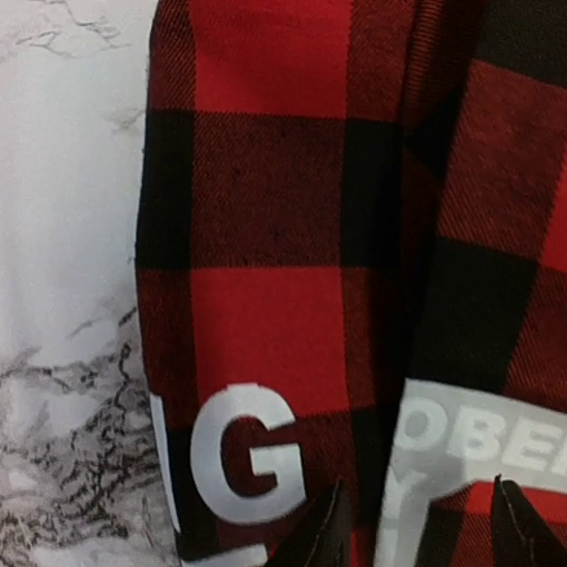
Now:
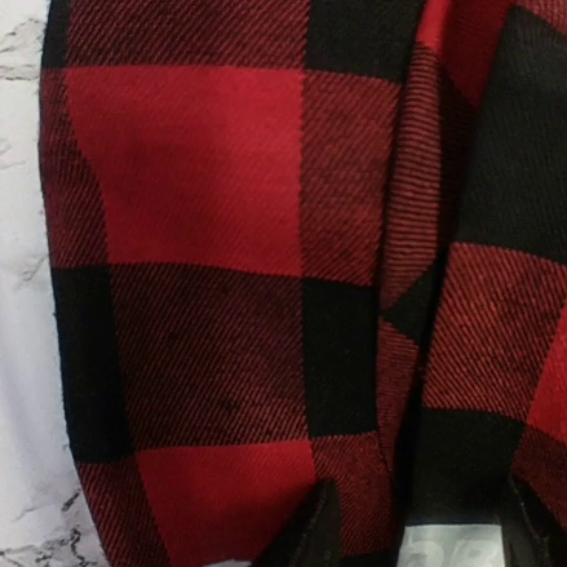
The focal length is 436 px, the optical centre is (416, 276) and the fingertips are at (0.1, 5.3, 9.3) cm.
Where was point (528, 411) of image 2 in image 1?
[542, 247]
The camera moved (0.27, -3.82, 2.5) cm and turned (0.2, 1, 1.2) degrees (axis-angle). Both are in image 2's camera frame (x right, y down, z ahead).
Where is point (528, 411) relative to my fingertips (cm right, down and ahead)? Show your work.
Same point in image 1: (542, 247)
Lens distortion: small
Without the rotation = (542, 247) rotated by (-0.2, -1, -1.2) degrees = (533, 246)
Disparity in y = 246 - 411 = -165 px
Pixels from centre = 246 - 276 = -30 px
Depth = (focal length * move down - pixels from centre * move ahead) / disparity = (436 * (-3.82) - (-30) * 2.5) / (-165) = (-1665.52 - (-75)) / (-165) = -1590.52 / (-165) = 9.6 cm
Right of the camera: about 2.6 cm
Down from the camera: about 3.2 cm
From the fingertips = (right, down, depth) - fingertips = (2.6, 3.2, 9.6) - (0.1, 5.3, 9.3) = (2.5, -2.1, 0.3) cm
Between the fingers? maybe
